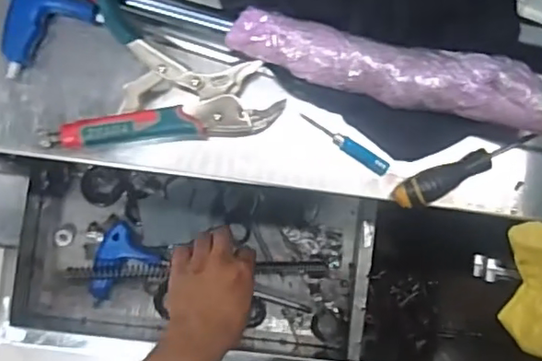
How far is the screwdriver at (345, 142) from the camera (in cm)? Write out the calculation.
Opposite edges: (299, 115), (388, 173)
True size across the line of sight: about 10.3 cm
Size in pixels = sqrt((388 - 299)^2 + (173 - 115)^2) = 106 px
Focal length: about 590 px
Distance from the camera = focal length * true size / size in pixels = 590 * 10.3 / 106 = 57.3 cm
